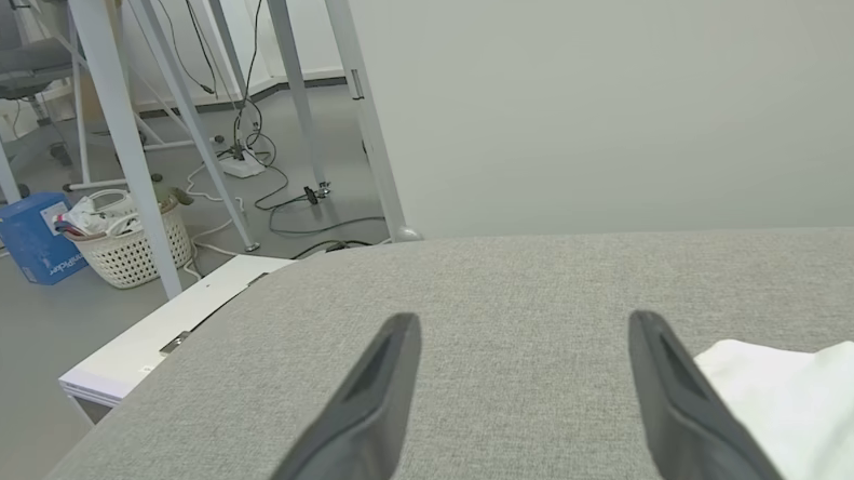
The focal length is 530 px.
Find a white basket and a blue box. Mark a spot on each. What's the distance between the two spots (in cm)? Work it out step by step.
White basket: pixel (117, 255), depth ≈ 118.1 cm
Blue box: pixel (44, 255), depth ≈ 127.1 cm
Offset in the image plane ≈ 25.9 cm
Depth offset = 127.1 − 118.1 = 9.0 cm
Straight-line distance = √(offset in the image plane² + depth offset²) = √(25.9² + 9.0²) = 27.4 cm
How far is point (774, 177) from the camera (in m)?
0.57
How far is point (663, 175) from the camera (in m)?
0.60
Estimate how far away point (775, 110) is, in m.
0.53
